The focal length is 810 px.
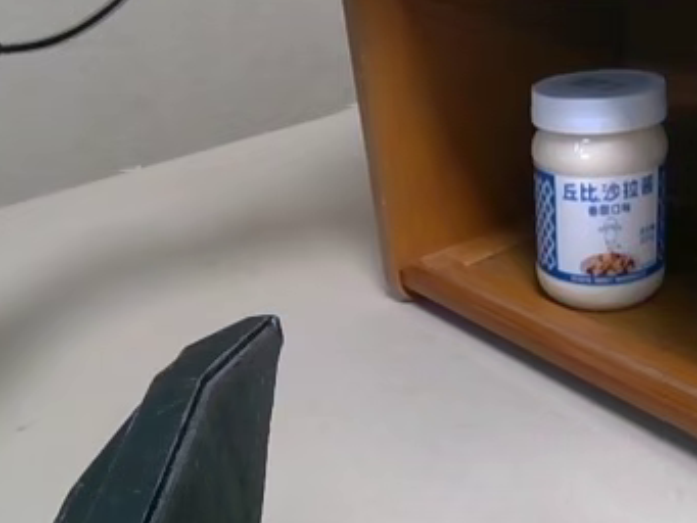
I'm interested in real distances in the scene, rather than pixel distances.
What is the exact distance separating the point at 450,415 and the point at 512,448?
0.03 meters

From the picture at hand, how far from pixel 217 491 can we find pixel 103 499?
0.01 metres

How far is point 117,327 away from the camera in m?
0.40

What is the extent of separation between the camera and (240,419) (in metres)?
0.09

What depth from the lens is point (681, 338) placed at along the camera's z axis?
0.986 ft

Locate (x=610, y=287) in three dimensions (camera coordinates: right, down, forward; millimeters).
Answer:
(108, 10, 325)

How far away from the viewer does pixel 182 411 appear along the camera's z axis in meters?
0.08

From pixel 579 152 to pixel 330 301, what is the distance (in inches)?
6.10

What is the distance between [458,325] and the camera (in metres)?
0.37

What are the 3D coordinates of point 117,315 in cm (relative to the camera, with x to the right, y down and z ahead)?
(-11.7, 2.7, 41.5)

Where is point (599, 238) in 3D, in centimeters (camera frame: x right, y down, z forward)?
(10.2, -1.0, 32.0)

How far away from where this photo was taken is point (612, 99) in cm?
30.1

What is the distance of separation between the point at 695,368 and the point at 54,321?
0.30 meters

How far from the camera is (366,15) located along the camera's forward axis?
35.0cm

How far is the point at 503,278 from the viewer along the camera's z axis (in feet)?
1.21

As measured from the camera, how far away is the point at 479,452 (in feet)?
0.91
